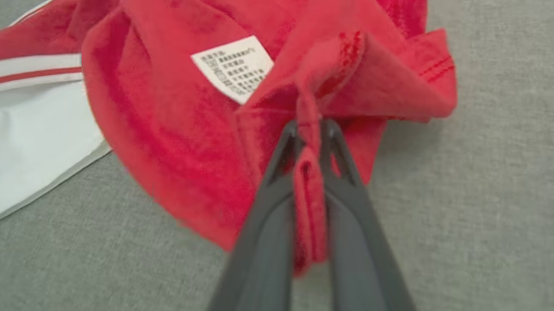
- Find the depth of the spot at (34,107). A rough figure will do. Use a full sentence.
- The distance from the camera to the spot at (34,107) is 22 cm.
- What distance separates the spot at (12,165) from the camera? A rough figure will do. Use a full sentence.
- Relative to the camera, the spot at (12,165) sits at a depth of 20 cm.
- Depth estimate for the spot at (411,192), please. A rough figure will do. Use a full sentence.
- The spot at (411,192) has a depth from the camera of 14 cm.
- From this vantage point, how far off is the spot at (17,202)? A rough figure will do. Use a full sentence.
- In this image, the depth of the spot at (17,202) is roughly 19 cm.
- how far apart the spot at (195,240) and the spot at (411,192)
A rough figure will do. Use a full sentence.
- The direct distance between the spot at (195,240) and the spot at (411,192) works out to 9 cm.
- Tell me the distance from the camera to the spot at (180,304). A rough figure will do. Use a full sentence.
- From the viewpoint of this photo, the spot at (180,304) is 15 cm away.
